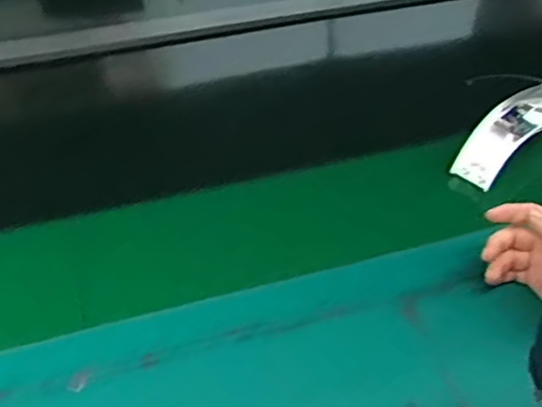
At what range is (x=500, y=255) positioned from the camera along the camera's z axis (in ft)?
1.887

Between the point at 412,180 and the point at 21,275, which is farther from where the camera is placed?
the point at 412,180

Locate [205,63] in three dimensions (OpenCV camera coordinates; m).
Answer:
(-0.167, -0.357, 1.736)

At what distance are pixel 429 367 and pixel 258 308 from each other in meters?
0.146

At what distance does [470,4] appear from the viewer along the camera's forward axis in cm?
120.0

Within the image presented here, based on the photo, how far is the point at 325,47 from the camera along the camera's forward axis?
145.5cm

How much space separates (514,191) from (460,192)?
0.185ft

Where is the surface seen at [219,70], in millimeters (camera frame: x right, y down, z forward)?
(-132, -343, 1759)

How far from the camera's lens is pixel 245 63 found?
1.654 meters

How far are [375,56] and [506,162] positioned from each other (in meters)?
0.959

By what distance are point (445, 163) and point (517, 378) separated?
9.95 inches

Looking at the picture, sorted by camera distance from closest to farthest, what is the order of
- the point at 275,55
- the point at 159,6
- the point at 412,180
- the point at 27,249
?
the point at 27,249, the point at 412,180, the point at 159,6, the point at 275,55

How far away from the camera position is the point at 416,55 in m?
1.597

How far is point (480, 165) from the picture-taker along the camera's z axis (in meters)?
0.696

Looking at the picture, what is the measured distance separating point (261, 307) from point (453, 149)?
0.287 metres

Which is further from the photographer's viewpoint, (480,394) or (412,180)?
(412,180)

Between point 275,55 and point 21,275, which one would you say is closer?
point 21,275

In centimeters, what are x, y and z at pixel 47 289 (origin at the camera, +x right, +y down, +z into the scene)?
(-21.2, 8.1, 64.6)

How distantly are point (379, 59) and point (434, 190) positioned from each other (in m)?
0.947

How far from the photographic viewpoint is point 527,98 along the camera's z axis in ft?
2.538

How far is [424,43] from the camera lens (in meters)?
1.511

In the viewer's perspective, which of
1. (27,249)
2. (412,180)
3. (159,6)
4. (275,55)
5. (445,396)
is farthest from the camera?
(275,55)

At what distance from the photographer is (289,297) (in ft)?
1.914
